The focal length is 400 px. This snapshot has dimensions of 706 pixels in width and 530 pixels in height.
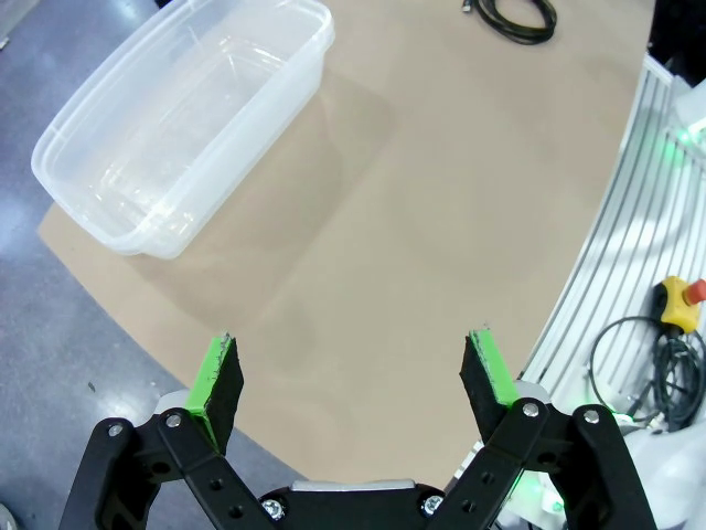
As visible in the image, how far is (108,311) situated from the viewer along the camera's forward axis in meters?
0.401

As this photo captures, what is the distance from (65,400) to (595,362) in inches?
66.28

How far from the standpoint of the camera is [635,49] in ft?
1.732

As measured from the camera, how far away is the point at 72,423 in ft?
3.927

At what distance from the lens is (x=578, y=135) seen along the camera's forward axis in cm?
46.9

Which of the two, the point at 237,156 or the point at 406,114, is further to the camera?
the point at 406,114

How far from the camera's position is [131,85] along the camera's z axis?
1.312ft

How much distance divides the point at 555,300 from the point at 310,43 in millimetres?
382

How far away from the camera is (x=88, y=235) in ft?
1.383

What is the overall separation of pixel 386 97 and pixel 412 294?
24.9 cm

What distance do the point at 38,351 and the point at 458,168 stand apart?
1.686 metres

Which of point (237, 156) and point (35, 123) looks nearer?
point (237, 156)

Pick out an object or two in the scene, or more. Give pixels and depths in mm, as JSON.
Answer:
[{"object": "bench", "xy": [419, 221], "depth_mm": 432}]

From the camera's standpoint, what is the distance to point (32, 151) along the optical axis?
1.441 meters

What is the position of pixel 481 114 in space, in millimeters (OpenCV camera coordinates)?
(165, -201, 469)

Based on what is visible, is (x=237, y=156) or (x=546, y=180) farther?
(x=546, y=180)

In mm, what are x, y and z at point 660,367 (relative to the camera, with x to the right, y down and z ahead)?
(509, 159, 509)

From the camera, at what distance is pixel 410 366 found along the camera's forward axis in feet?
1.297
